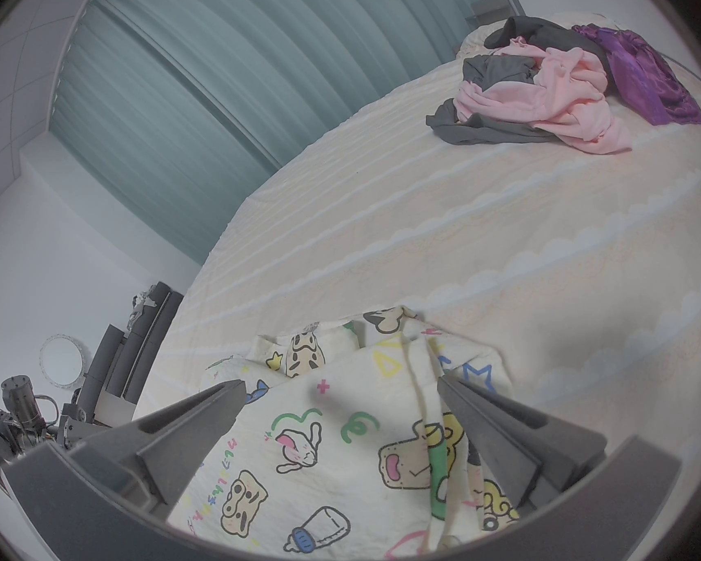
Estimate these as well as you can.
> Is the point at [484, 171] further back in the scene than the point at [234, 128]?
No.
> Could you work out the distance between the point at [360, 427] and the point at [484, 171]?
Approximately 0.248 m.
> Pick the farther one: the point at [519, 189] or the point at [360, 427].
The point at [519, 189].
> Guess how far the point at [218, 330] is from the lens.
Approximately 0.342 m.
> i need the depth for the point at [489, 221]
Approximately 0.154 m.
